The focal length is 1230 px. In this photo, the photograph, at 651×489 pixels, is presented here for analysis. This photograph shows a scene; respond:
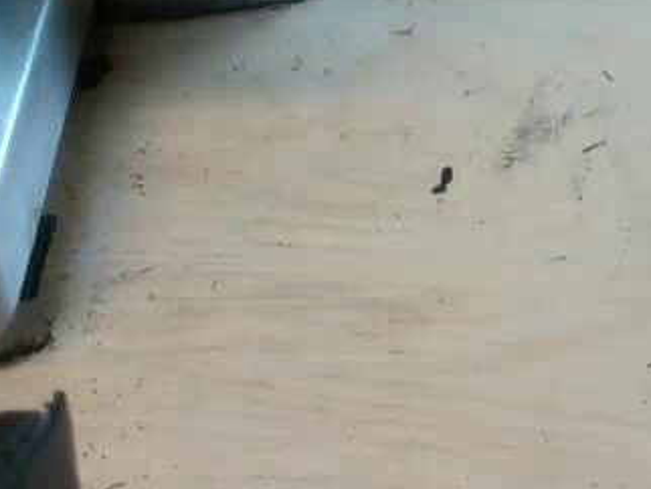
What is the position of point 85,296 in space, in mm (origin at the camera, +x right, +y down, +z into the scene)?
(-80, 17, 431)

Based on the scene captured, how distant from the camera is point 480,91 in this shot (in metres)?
0.47

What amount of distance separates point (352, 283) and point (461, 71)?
4.29 inches

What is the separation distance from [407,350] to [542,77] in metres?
0.13

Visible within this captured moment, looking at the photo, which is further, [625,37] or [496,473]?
[625,37]

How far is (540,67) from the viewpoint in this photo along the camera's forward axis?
0.47 metres

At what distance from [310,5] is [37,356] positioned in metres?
0.19

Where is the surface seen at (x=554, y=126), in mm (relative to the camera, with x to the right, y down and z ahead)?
(85, -44, 451)

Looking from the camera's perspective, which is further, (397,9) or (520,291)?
(397,9)

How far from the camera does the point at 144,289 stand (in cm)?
42.9

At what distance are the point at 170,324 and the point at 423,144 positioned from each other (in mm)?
114

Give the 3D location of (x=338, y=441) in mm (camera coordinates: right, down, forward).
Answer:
(4, 60, 381)

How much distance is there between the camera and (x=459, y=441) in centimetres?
37.4

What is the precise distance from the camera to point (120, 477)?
0.38 m

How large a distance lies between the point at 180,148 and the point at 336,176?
2.44 inches

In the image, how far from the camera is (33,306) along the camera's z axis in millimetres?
431

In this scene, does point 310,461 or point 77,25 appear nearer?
point 310,461

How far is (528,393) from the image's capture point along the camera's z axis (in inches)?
15.01

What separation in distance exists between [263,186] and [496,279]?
0.10 metres

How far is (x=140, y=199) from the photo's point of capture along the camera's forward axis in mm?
456

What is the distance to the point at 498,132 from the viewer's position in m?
0.45
